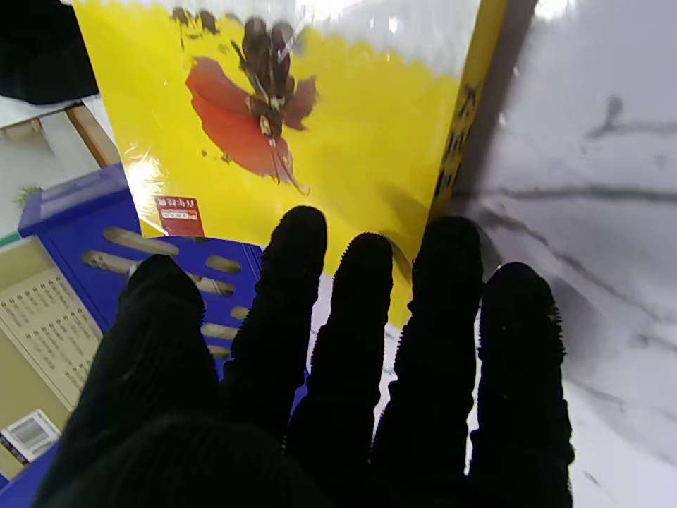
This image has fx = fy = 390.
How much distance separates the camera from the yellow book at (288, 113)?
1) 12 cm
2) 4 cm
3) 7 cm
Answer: 1
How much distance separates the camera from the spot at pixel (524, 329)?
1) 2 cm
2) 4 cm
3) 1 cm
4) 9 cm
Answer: 4
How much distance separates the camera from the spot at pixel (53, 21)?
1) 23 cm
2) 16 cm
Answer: 2
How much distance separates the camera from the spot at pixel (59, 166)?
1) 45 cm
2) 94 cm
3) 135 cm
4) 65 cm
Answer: 2
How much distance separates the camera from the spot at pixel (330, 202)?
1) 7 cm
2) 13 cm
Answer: 2
